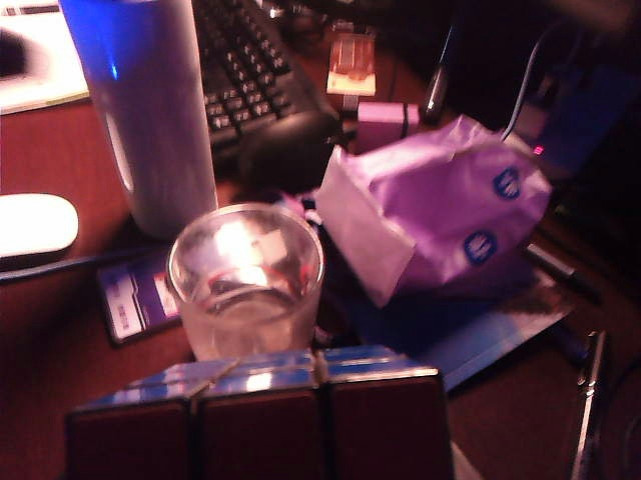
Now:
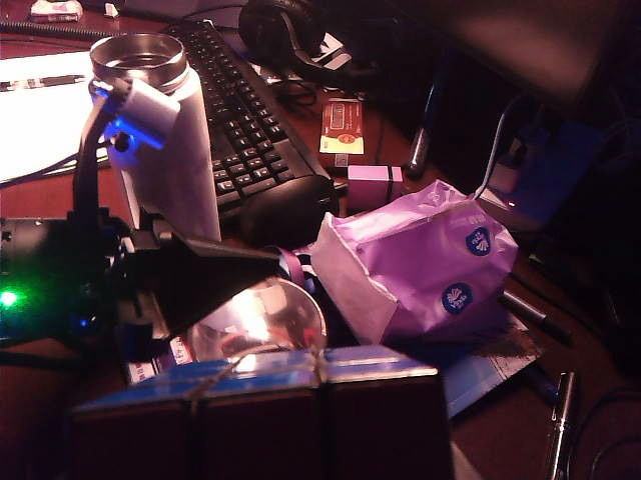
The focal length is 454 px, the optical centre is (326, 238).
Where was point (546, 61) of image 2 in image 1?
out of view
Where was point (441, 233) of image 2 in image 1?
[465, 173]
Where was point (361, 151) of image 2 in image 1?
[372, 90]
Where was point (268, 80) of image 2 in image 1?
[271, 12]
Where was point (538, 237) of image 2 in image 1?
[567, 187]
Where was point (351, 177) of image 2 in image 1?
[361, 118]
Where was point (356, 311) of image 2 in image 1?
[365, 259]
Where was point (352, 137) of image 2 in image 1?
[363, 74]
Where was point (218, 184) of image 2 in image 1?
[213, 121]
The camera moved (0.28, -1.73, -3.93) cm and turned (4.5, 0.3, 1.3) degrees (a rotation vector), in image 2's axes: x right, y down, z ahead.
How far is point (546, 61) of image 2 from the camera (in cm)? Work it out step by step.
Match in image 1: out of view, so can't triangulate
Depth ≈ 37.5 cm
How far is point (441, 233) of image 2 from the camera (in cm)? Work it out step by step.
Match in image 1: (465, 173)
Lens distortion: small
Corrected for the turn = (465, 173) rotated by (-4.5, -0.3, -1.3) degrees = (460, 206)
Shift in y = 206 - 233 = -27 px
Pixels from centre = 206 - 238 = -32 px
Depth = (focal length * move down - pixels from centre * move ahead) / shift = (454 * (-1.73) - (-32) * (-3.93)) / (-27) = (-785.42 - 125.76) / (-27) = -911.18 / (-27) = 33.7 cm
